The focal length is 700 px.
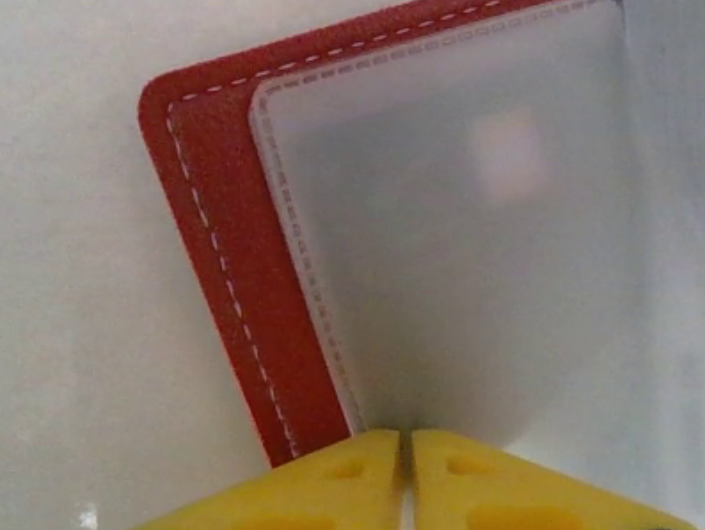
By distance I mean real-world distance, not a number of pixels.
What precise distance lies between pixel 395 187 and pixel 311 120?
1.3cm

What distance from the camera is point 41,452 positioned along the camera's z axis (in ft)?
0.316

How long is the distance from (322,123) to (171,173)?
2.0 centimetres

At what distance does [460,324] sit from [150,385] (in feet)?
0.138

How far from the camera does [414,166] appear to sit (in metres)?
0.088

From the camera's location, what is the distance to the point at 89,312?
9.3cm

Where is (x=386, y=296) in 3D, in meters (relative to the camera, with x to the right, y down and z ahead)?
(0.004, 0.004, 0.091)

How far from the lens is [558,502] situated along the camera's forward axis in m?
0.071

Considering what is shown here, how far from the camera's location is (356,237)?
0.089 m

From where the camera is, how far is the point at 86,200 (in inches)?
3.54

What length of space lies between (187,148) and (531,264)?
1.83 inches

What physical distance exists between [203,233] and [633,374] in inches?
2.38

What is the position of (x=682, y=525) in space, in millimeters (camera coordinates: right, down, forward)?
(31, 24, 65)

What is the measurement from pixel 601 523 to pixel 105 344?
0.064 metres

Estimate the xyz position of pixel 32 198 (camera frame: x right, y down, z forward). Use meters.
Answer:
(-0.040, -0.008, 0.089)

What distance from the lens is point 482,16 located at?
0.283 ft

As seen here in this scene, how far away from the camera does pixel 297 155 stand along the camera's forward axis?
0.086 meters

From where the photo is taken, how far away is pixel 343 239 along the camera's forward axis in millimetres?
89
